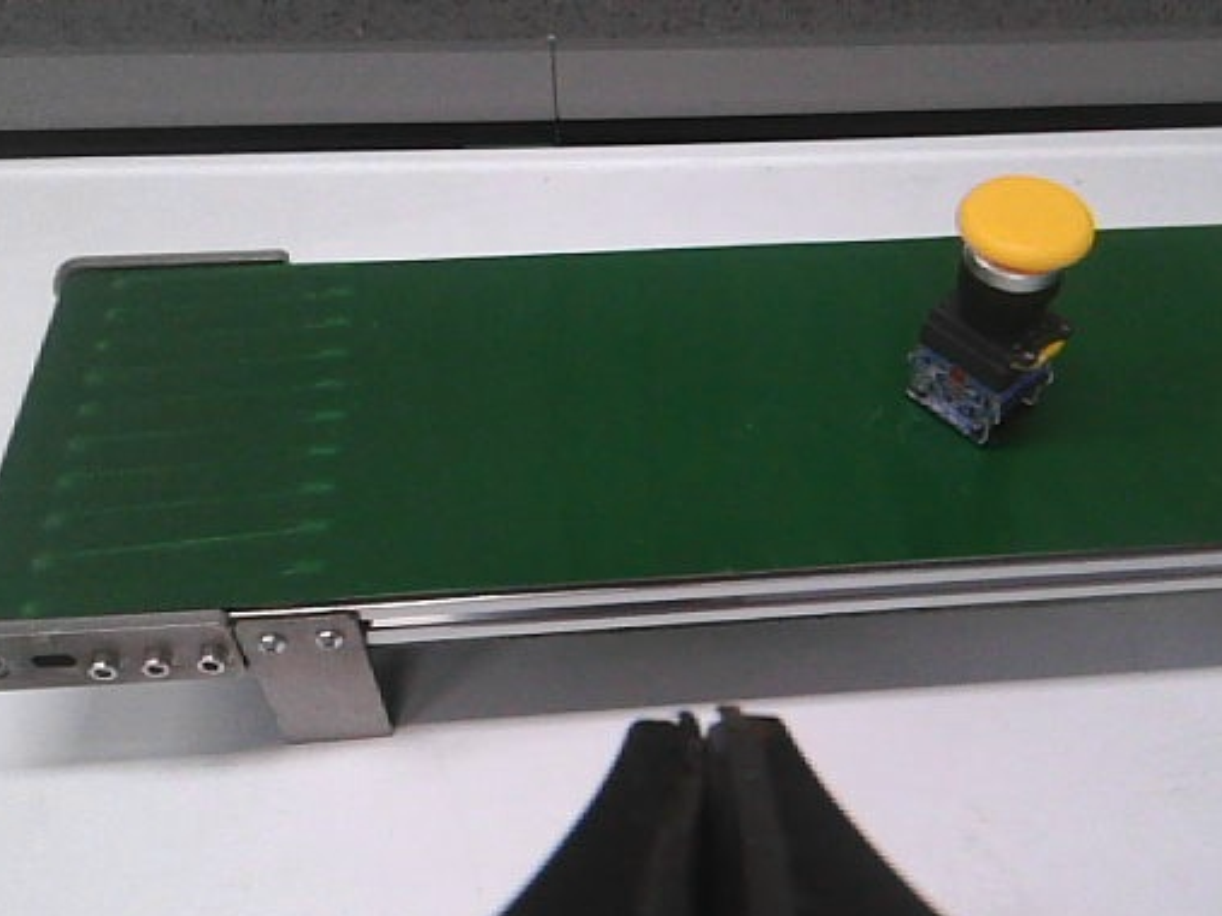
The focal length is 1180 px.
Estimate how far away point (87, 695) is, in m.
0.388
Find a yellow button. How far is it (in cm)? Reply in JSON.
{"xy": [1025, 222], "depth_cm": 32.7}
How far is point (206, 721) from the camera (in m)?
0.383
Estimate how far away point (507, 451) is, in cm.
36.9
